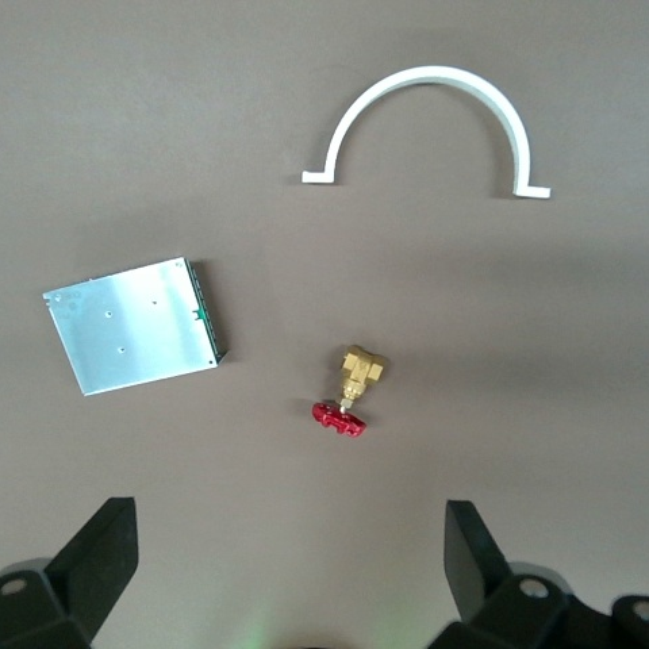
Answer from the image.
| the white curved clip distance from lens | 39.4 cm |
| lateral correction for the white curved clip | right by 10.1 cm |
| gripper line to the white curved clip, vertical (wrist cam) | up by 23.4 cm |
